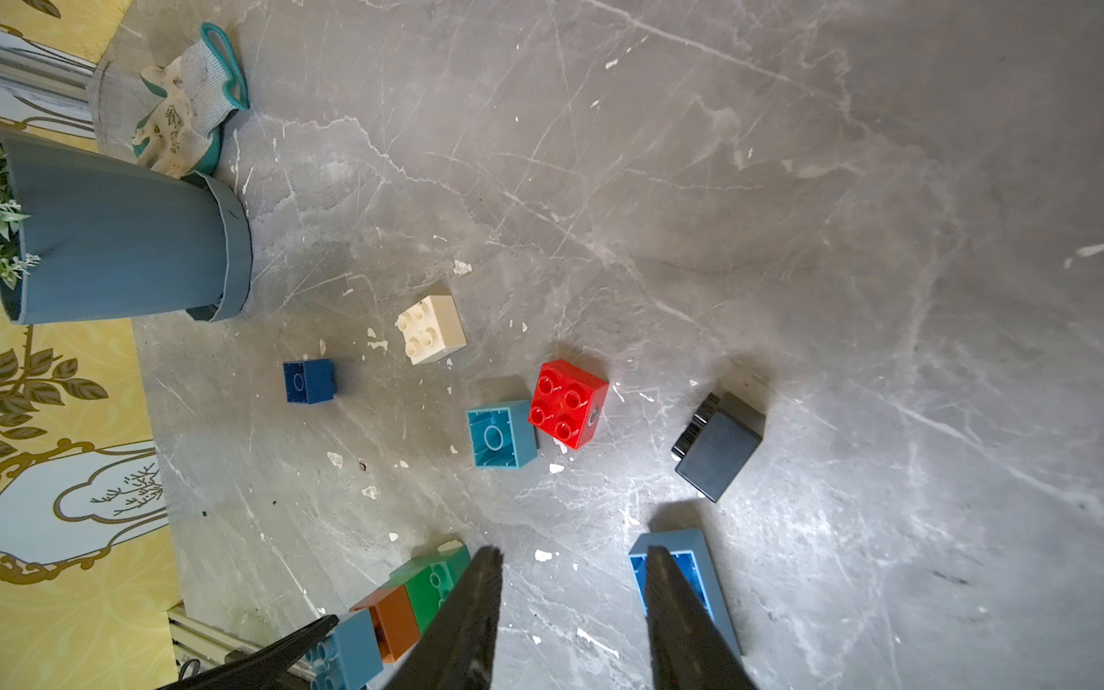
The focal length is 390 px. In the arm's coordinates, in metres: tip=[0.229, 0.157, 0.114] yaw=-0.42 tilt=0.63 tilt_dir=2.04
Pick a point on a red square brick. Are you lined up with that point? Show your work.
Red square brick: pixel (567, 402)
Spot straight below the gripper: (677, 440)
Error right in the image ~ -0.049 m
Error up in the image ~ 0.016 m
Image right, in the arm's axes = (cos(yaw), sin(yaw)) = (cos(-0.42), sin(-0.42)) = (0.913, -0.408)
Image up, in the arm's axes = (-sin(yaw), cos(yaw)) = (0.408, 0.913)
Move = error right * image right + error up * image up = -0.049 * (0.913, -0.408) + 0.016 * (0.408, 0.913) = (-0.038, 0.035) m
Goal = tip + move = (0.229, 0.157) + (-0.038, 0.035) = (0.191, 0.192) m
Distance to move = sqrt((-0.038)**2 + 0.035**2) = 0.052 m
Lined up (within 0.02 m)? 0.052 >= 0.02, so no
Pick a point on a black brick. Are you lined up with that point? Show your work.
Black brick: pixel (721, 445)
Spot straight below the gripper: (677, 440)
Error right in the image ~ 0.024 m
Error up in the image ~ 0.011 m
Image right, in the arm's axes = (cos(yaw), sin(yaw)) = (cos(-0.42), sin(-0.42)) = (0.913, -0.408)
Image up, in the arm's axes = (-sin(yaw), cos(yaw)) = (0.408, 0.913)
Move = error right * image right + error up * image up = 0.024 * (0.913, -0.408) + 0.011 * (0.408, 0.913) = (0.026, 0.000) m
Goal = tip + move = (0.229, 0.157) + (0.026, 0.000) = (0.255, 0.157) m
Distance to move = sqrt(0.026**2 + 0.000**2) = 0.026 m
Lined up (within 0.02 m)? 0.026 >= 0.02, so no
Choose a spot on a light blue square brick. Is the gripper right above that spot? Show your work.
Light blue square brick: pixel (501, 434)
Spot straight below the gripper: (677, 440)
Error right in the image ~ -0.090 m
Error up in the image ~ -0.004 m
Image right, in the arm's axes = (cos(yaw), sin(yaw)) = (cos(-0.42), sin(-0.42)) = (0.913, -0.408)
Image up, in the arm's axes = (-sin(yaw), cos(yaw)) = (0.408, 0.913)
Move = error right * image right + error up * image up = -0.090 * (0.913, -0.408) + (-0.004) * (0.408, 0.913) = (-0.084, 0.033) m
Goal = tip + move = (0.229, 0.157) + (-0.084, 0.033) = (0.145, 0.190) m
Distance to move = sqrt((-0.084)**2 + 0.033**2) = 0.090 m
Lined up (within 0.02 m)? 0.090 >= 0.02, so no
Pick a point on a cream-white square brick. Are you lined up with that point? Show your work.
Cream-white square brick: pixel (432, 330)
Spot straight below the gripper: (677, 440)
Error right in the image ~ -0.142 m
Error up in the image ~ 0.048 m
Image right, in the arm's axes = (cos(yaw), sin(yaw)) = (cos(-0.42), sin(-0.42)) = (0.913, -0.408)
Image up, in the arm's axes = (-sin(yaw), cos(yaw)) = (0.408, 0.913)
Move = error right * image right + error up * image up = -0.142 * (0.913, -0.408) + 0.048 * (0.408, 0.913) = (-0.110, 0.102) m
Goal = tip + move = (0.229, 0.157) + (-0.110, 0.102) = (0.119, 0.259) m
Distance to move = sqrt((-0.110)**2 + 0.102**2) = 0.150 m
Lined up (within 0.02 m)? 0.150 >= 0.02, so no
